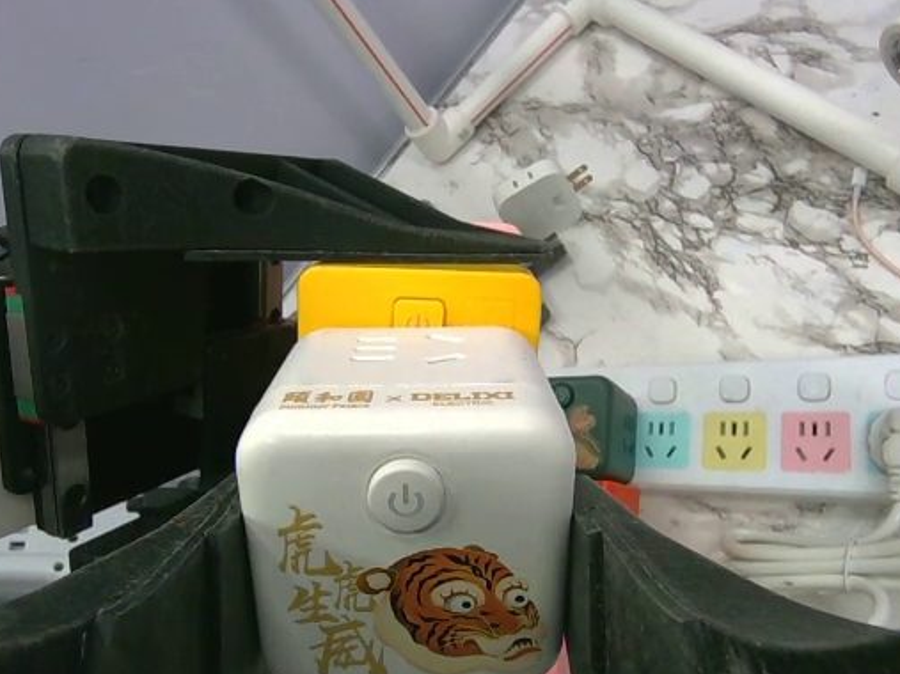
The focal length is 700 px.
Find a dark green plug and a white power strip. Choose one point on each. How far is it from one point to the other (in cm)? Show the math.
Dark green plug: at (597, 408), depth ≈ 38.5 cm
White power strip: at (755, 430), depth ≈ 39.6 cm
Difference in the image plane ≈ 9.4 cm
Depth difference = 39.6 − 38.5 = 1.1 cm
Total distance = √(difference in the image plane² + depth difference²) = √(9.4² + 1.1²) = 9.5 cm
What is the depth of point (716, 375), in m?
0.415
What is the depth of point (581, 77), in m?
0.615
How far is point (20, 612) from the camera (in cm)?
7.8
